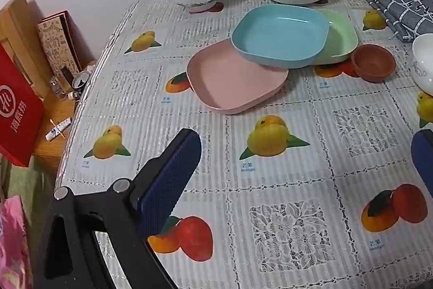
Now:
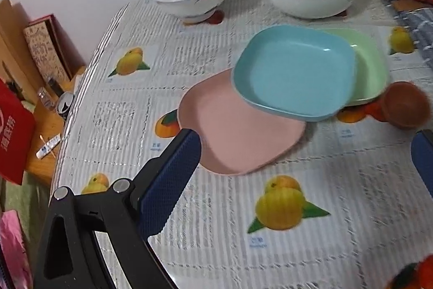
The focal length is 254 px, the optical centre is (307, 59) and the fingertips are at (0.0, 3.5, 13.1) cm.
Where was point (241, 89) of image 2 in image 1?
[237, 47]
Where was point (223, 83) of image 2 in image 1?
[223, 49]
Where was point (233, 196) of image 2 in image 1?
[229, 131]
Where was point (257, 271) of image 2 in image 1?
[246, 192]
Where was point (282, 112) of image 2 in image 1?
[269, 61]
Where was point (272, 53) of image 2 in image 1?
[262, 24]
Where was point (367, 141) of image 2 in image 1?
[341, 90]
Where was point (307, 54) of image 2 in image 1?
[290, 24]
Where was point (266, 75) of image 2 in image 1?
[257, 39]
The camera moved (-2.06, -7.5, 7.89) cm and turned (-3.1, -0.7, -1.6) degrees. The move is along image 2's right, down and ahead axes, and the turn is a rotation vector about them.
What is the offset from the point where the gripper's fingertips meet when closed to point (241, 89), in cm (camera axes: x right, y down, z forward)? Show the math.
Match in image 1: (237, 47)
Lens distortion: small
Without the rotation = (237, 47) rotated by (3.1, 0.7, 1.6) degrees = (241, 31)
Shift in y = 31 - 89 = -58 px
Pixels from centre = 31 - 59 = -28 px
Depth = (focal length * move down - pixels from centre * move ahead) / shift = (254 * (-7.5) - (-28) * 7.89) / (-58) = (-1905 - (-220.92)) / (-58) = -1684.08 / (-58) = 29.0 cm
Right of the camera: about -7.7 cm
Down from the camera: about 3.4 cm
From the fingertips = (right, down, depth) - fingertips = (-7.7, 3.4, 29.0) - (0.0, 3.5, 13.1) = (-7.7, -0.1, 15.9) cm
Would closing now pinch that exact spot? no
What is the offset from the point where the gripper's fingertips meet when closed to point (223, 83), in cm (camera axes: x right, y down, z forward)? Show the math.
Match in image 1: (223, 49)
Lens distortion: small
Without the rotation = (223, 49) rotated by (3.1, 0.7, 1.6) degrees = (227, 33)
Shift in y = 33 - 83 = -50 px
Pixels from centre = 33 - 59 = -26 px
Depth = (focal length * move down - pixels from centre * move ahead) / shift = (254 * (-7.5) - (-26) * 7.89) / (-50) = (-1905 - (-205.14)) / (-50) = -1699.86 / (-50) = 34.0 cm
Right of the camera: about -11.7 cm
Down from the camera: about 3.3 cm
From the fingertips = (right, down, depth) - fingertips = (-11.7, 3.3, 34.0) - (0.0, 3.5, 13.1) = (-11.7, -0.2, 20.9) cm
Would closing now pinch that exact spot? no
